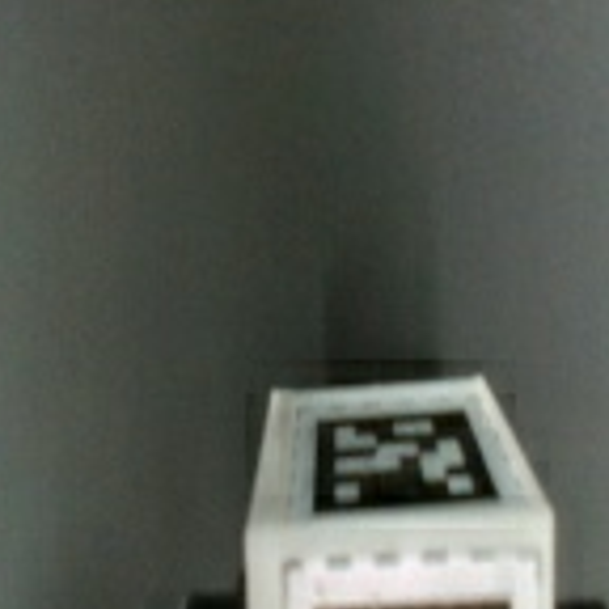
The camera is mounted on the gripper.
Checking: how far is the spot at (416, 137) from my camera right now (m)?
0.097 metres or so.
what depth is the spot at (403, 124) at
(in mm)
Maybe 97 millimetres.
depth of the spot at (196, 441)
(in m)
About 0.105 metres from the camera.
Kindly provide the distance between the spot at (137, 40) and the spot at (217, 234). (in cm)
approx 1.9 centimetres
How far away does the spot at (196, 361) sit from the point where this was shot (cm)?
Roughly 10.4 centimetres from the viewpoint.
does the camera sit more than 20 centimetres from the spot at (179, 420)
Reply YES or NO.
NO
